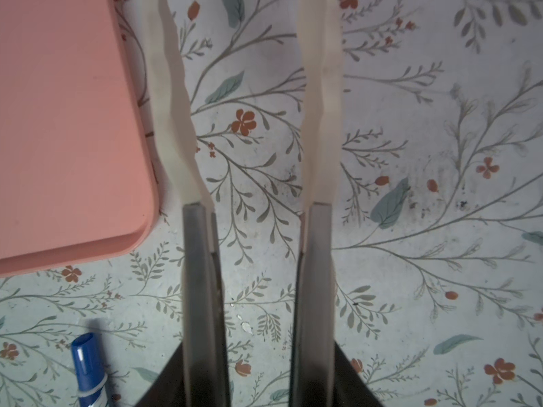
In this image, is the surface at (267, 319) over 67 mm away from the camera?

Yes

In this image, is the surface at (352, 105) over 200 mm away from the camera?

No

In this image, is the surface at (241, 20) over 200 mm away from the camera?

No

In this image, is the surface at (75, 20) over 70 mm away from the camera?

Yes

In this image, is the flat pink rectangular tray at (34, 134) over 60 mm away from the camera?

Yes

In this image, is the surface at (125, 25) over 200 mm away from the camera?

No

